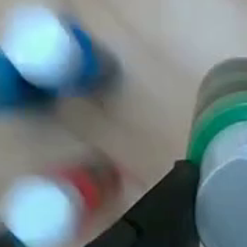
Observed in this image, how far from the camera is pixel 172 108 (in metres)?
0.287

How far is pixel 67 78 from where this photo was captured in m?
0.209

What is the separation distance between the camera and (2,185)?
30.7 cm

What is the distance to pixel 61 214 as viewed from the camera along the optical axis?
0.645 feet

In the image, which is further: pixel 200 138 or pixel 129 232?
pixel 200 138

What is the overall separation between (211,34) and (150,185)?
104mm

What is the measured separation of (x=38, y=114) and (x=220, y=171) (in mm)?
230

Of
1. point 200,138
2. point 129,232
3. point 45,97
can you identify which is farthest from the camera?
point 45,97

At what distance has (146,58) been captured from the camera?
29.0 cm

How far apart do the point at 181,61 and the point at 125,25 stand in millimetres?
43

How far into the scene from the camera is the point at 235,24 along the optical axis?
27.9cm

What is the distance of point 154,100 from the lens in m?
0.289

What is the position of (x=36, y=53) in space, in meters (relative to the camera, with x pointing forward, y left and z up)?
(0.199, 0.035, 0.030)

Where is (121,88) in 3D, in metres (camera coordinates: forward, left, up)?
(0.293, 0.000, 0.023)

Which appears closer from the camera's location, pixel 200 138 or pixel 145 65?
pixel 200 138

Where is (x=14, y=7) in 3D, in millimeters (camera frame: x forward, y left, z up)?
(306, 68, 75)

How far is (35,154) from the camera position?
11.93 inches

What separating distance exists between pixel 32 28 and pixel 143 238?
0.484 ft

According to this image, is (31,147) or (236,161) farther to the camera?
(31,147)

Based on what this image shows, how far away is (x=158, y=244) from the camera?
67 millimetres

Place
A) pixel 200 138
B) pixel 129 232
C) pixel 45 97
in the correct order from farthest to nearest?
pixel 45 97, pixel 200 138, pixel 129 232

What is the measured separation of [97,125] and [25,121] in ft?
0.151
